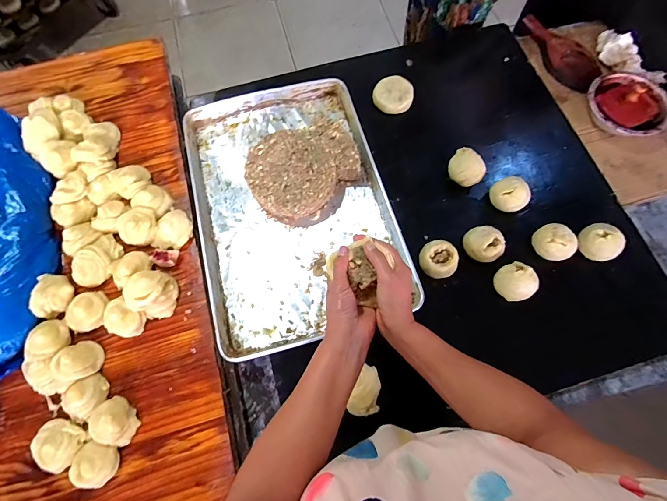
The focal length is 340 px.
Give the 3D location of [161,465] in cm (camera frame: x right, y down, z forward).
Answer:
(-30.2, 37.7, 59.7)

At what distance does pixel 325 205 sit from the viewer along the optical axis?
78.6cm

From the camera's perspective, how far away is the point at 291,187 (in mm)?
735

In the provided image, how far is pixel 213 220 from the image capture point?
760 mm

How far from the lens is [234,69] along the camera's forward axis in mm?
1878

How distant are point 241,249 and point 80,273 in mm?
312

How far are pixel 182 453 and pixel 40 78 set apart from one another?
0.980 metres

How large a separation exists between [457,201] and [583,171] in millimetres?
328

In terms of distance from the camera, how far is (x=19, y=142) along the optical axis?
2.543ft

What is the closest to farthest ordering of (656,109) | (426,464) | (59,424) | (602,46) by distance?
(426,464), (59,424), (656,109), (602,46)

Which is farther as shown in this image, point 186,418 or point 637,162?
point 637,162

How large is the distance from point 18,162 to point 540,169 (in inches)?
46.37

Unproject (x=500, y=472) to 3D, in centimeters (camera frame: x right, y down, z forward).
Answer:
(14.3, 19.0, 29.1)

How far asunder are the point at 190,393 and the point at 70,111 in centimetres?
70.1

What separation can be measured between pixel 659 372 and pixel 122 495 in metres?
1.039

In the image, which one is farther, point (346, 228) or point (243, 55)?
point (243, 55)

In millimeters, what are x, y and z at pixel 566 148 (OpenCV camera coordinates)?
(574, -251, 839)

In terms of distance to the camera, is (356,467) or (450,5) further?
(450,5)

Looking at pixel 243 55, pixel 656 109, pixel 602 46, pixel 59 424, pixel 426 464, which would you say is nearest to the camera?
pixel 426 464

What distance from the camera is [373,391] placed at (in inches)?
25.55

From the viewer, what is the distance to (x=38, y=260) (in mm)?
694

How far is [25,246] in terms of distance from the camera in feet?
2.253

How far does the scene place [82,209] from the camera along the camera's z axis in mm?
740
